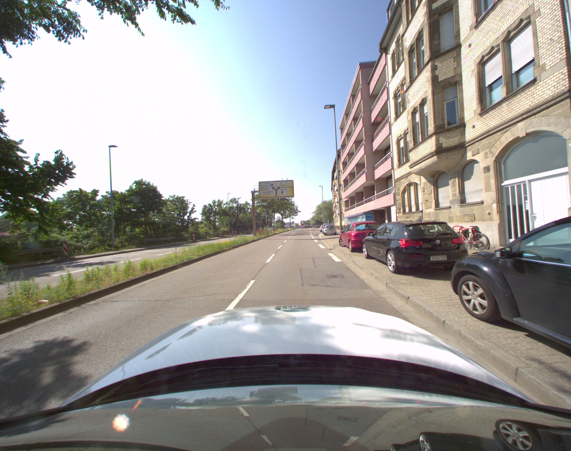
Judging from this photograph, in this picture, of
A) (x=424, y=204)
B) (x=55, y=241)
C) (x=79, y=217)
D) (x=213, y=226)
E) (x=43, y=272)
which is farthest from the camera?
(x=213, y=226)

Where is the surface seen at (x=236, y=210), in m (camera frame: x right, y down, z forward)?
(-14.59, -3.83, 58.62)

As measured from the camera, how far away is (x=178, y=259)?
9.31 metres

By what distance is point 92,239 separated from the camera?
19810mm

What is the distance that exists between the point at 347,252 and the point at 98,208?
96.7ft

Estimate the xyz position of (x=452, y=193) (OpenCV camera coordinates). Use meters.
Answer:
(7.76, -1.47, 10.16)

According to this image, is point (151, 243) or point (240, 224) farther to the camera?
point (240, 224)

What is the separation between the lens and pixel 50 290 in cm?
460

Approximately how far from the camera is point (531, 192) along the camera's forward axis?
22.6 feet

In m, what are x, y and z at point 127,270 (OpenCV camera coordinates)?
(-4.96, 1.41, 6.54)

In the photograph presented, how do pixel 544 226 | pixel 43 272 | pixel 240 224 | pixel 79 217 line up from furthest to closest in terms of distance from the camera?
1. pixel 240 224
2. pixel 79 217
3. pixel 43 272
4. pixel 544 226

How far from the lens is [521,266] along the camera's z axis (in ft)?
8.06

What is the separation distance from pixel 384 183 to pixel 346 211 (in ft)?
58.4

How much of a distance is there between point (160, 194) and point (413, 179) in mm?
28916

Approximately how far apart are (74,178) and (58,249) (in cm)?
575

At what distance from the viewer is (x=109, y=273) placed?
674 cm

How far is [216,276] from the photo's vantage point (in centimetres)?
689

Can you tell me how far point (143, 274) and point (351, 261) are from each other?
738 cm

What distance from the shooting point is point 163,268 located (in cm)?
776

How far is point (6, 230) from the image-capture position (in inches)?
671

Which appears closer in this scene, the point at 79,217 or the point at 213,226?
the point at 79,217

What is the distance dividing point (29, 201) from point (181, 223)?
23.0 m

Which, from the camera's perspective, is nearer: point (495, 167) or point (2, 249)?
point (495, 167)
